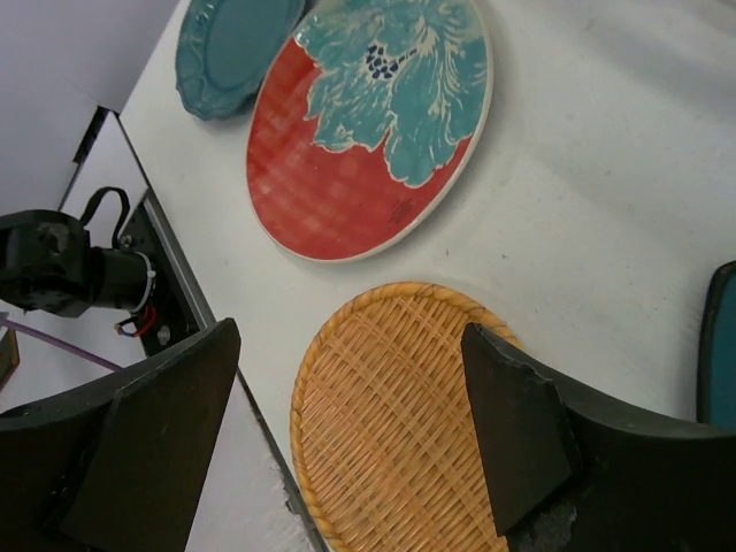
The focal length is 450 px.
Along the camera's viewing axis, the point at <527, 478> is 9 cm out.
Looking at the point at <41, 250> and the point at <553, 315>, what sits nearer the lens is the point at <553, 315>.
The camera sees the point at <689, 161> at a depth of 21 cm.
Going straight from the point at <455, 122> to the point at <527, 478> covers 23 cm.
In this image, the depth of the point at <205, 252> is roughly 45 cm.
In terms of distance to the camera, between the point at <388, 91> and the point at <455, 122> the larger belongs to the point at <388, 91>.
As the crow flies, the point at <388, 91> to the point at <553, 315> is 19 cm.
